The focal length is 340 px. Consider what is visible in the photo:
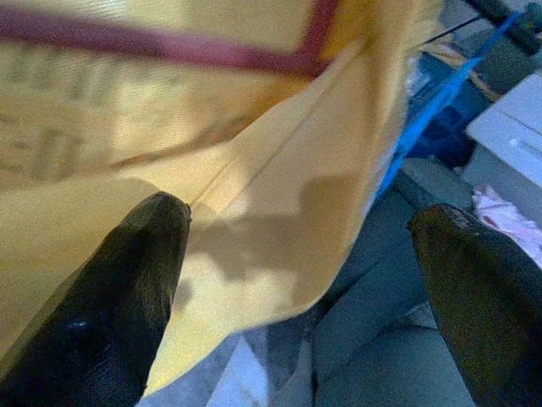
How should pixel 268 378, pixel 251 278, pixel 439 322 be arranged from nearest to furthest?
pixel 439 322, pixel 251 278, pixel 268 378

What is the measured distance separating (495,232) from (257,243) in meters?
0.077

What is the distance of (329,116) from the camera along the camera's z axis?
0.111 meters

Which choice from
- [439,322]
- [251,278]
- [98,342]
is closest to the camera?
[98,342]

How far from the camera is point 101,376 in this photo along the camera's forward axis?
56 millimetres

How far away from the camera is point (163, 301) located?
0.078 m

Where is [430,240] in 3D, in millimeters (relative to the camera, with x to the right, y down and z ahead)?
(42, 11, 91)

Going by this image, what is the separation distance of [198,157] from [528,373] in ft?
0.330

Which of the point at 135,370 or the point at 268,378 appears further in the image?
the point at 268,378

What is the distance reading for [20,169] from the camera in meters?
0.103

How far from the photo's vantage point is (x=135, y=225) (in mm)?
76

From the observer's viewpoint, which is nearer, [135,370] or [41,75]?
[135,370]

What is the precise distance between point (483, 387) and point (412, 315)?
665mm

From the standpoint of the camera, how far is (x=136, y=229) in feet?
0.244

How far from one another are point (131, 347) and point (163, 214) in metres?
0.032

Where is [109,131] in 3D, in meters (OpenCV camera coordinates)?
(-0.051, -0.022, 0.107)

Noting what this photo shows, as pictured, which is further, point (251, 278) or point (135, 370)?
point (251, 278)

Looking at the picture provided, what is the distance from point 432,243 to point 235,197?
65mm

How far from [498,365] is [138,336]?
68 mm

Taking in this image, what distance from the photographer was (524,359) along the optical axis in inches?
2.40

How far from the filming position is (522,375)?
0.062 metres

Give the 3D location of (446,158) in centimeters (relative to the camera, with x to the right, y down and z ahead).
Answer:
(50.2, -12.1, 98.0)

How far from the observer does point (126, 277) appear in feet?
0.209
